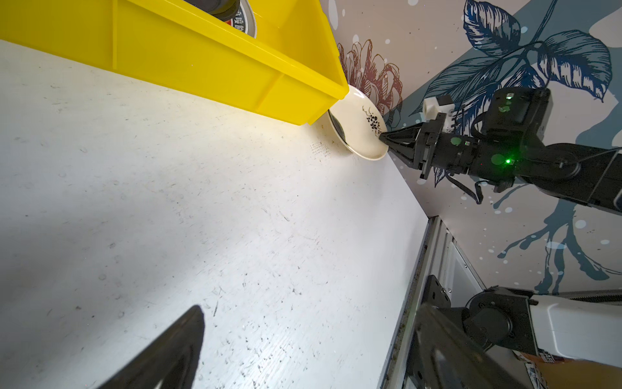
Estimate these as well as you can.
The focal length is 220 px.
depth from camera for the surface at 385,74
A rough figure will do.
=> 55 cm
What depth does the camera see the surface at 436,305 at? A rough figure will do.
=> 41 cm
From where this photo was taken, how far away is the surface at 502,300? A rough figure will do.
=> 29 cm
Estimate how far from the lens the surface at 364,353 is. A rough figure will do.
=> 28 cm
